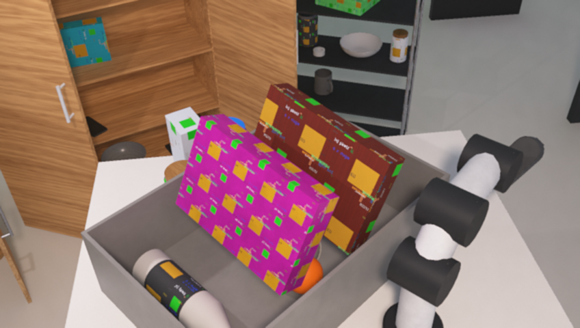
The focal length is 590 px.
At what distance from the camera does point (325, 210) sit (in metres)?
0.97

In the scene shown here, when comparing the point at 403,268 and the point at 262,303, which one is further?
the point at 262,303

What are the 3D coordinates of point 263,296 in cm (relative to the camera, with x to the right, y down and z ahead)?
(-5.2, 26.2, 116.9)

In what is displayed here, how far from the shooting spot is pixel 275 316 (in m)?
1.13

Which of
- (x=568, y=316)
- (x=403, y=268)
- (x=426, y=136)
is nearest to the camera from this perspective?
(x=403, y=268)

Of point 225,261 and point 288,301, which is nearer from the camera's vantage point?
point 288,301

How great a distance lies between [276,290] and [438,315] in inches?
12.13

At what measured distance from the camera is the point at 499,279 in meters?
1.19

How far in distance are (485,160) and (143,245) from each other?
69.0 centimetres

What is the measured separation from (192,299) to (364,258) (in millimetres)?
320

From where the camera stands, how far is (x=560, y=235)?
7.385 feet

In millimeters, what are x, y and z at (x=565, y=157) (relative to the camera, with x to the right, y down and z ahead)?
(1218, -29, 2605)

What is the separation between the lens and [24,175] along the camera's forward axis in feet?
7.01

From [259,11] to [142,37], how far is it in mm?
620

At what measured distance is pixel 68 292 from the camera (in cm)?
209.0

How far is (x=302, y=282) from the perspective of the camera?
106.4 cm

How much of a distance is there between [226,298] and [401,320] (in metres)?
0.34

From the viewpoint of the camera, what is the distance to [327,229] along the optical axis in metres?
1.12

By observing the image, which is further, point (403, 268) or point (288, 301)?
point (288, 301)

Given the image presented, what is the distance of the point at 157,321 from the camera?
99.1 cm

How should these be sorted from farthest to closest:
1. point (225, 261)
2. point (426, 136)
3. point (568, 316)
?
point (568, 316) > point (426, 136) > point (225, 261)

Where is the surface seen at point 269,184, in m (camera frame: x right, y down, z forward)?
(-0.035, 0.035, 1.003)

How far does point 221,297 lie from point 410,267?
40.8cm
